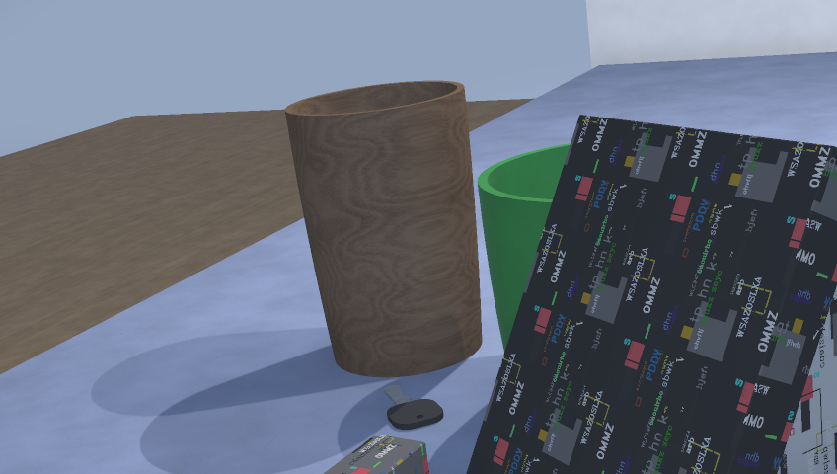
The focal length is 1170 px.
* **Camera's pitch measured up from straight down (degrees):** 75°
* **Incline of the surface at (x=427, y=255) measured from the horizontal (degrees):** 87°
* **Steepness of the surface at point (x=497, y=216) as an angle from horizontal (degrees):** 89°
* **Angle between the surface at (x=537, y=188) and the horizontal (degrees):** 89°
